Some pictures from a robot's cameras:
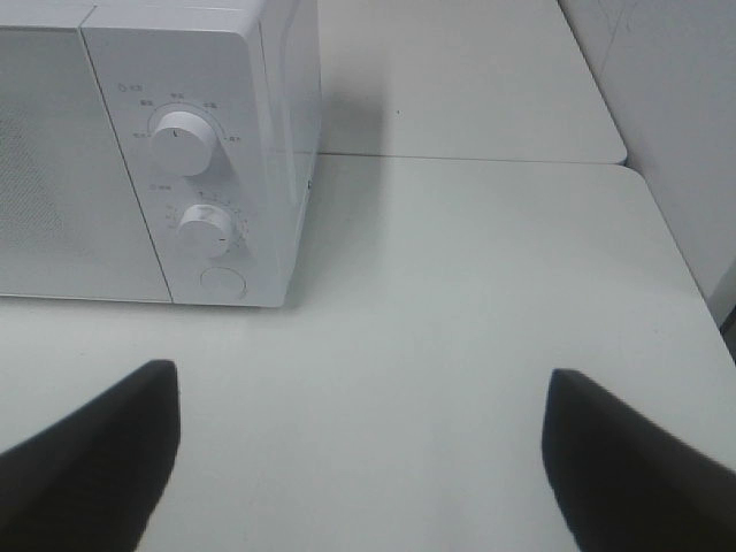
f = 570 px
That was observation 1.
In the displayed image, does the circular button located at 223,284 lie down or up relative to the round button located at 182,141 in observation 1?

down

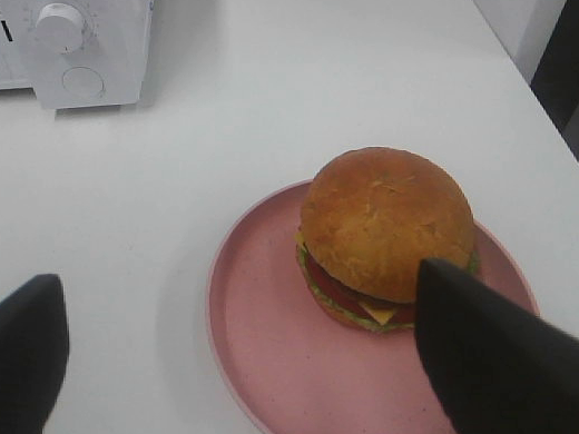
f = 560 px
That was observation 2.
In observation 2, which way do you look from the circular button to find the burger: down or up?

down

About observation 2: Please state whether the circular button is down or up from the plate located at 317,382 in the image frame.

up

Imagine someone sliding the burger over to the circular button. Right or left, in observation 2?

left

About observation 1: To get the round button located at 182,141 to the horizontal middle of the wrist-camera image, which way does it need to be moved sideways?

right

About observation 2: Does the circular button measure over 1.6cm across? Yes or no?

yes

